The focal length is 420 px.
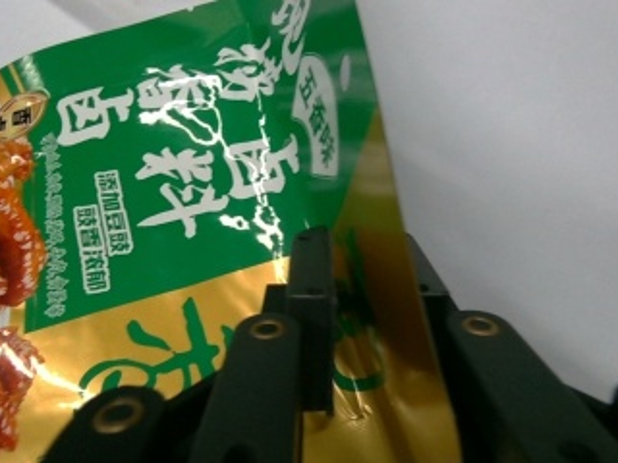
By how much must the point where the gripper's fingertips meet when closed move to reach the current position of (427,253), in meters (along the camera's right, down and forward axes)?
(0.024, 0.000, 0.007)

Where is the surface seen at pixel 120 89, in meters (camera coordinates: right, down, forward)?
(-0.062, -0.047, 0.139)

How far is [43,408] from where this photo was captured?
0.342 feet

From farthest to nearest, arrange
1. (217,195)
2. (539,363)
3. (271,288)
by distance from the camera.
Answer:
(217,195)
(271,288)
(539,363)

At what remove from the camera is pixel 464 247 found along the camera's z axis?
0.392ft

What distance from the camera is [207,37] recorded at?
0.480ft

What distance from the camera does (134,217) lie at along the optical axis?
0.122 metres

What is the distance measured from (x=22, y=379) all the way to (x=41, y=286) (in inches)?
0.95

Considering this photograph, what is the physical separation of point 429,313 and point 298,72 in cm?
6.6

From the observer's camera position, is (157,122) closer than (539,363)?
No

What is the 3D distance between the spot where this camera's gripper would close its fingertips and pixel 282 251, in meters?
0.017

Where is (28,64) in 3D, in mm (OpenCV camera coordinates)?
(-99, -59, 148)

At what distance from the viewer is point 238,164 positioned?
0.127m

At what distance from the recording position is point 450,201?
0.126m

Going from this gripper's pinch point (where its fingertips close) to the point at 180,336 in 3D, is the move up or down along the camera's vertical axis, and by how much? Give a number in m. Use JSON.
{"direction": "down", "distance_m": 0.021}

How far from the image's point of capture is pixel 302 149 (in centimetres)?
12.0

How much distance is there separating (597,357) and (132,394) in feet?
0.352

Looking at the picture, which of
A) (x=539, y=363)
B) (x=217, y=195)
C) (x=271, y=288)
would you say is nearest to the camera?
(x=539, y=363)

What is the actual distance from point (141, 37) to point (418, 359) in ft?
0.468

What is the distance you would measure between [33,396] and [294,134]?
3.86 inches

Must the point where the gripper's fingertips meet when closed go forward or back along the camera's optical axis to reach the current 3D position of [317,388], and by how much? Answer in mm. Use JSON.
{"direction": "back", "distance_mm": 37}

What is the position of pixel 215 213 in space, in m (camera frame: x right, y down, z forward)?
(-0.027, -0.005, 0.122)

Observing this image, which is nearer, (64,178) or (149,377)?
(149,377)

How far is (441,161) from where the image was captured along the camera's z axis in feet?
0.431

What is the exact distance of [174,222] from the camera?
0.121 meters

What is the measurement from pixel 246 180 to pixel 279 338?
0.068m
